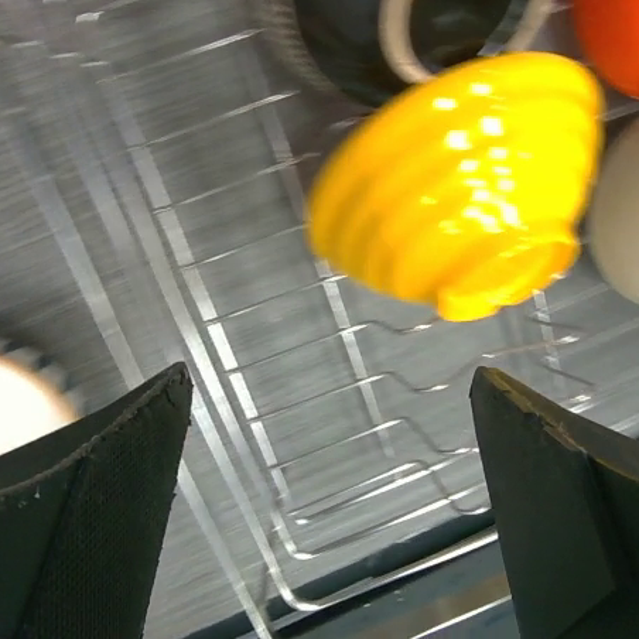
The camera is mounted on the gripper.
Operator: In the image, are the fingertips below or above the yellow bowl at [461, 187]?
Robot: below
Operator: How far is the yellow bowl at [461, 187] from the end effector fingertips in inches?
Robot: roughly 2.9 in
